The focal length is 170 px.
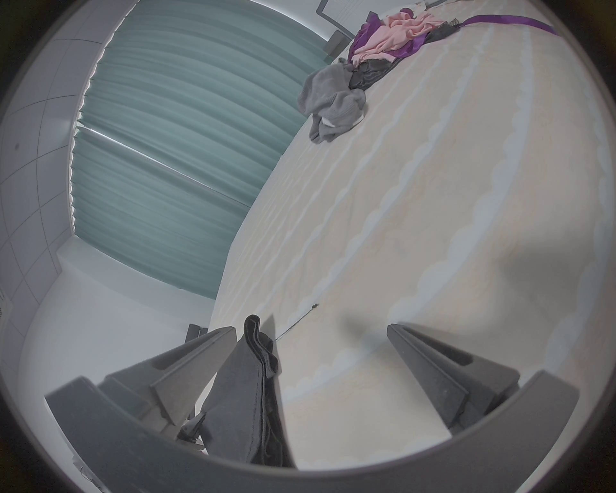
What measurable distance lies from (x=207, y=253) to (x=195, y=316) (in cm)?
93.1

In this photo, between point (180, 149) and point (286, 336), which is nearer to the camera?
point (286, 336)

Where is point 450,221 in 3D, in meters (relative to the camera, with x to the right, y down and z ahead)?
(0.092, -0.016, 0.086)

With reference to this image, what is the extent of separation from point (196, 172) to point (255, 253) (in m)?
1.410

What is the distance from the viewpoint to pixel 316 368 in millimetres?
127

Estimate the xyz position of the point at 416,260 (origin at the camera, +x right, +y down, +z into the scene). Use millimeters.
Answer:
(72, 9, 98)

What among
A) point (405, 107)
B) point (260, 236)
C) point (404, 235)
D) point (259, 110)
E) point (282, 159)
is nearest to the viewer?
point (404, 235)

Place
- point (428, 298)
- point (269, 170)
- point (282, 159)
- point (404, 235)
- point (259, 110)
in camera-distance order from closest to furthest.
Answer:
point (428, 298) < point (404, 235) < point (282, 159) < point (259, 110) < point (269, 170)

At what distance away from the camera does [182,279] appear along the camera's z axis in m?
1.952

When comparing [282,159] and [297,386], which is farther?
[282,159]

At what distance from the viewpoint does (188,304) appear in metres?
1.954

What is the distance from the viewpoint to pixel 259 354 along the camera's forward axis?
172mm

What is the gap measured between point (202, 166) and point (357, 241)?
1.673 m

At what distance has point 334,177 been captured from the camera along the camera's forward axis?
24.3 centimetres

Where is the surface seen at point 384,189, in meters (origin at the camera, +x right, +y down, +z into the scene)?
(0.074, -0.055, 0.147)

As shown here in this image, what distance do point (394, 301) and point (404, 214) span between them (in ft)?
0.221

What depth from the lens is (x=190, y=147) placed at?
1146 millimetres

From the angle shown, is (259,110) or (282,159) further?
(259,110)

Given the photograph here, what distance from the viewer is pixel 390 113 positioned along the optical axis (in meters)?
0.181

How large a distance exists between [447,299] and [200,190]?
71.88 inches

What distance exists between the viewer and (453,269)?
0.076m

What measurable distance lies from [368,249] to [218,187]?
1.678m

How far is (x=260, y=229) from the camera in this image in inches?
21.48
